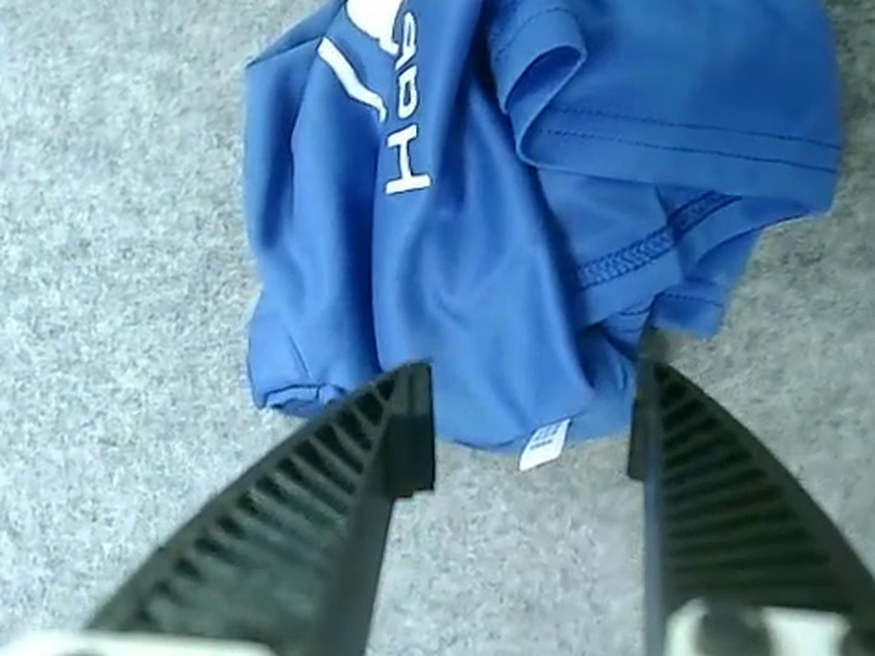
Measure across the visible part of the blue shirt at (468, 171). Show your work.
True span: about 17.8 cm
Edge pixels: (244, 171), (837, 171)
Apparent span = 837 - 244 = 593 px
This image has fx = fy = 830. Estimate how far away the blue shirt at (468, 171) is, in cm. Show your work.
Depth = focal length * true span / apparent span = 830 * 17.8 / 593 = 24.9 cm
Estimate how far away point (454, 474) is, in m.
0.29
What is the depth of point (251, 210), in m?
0.27
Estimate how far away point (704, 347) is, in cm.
26.9
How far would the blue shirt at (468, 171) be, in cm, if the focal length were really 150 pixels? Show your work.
Depth = focal length * true span / apparent span = 150 * 17.8 / 593 = 4.5 cm
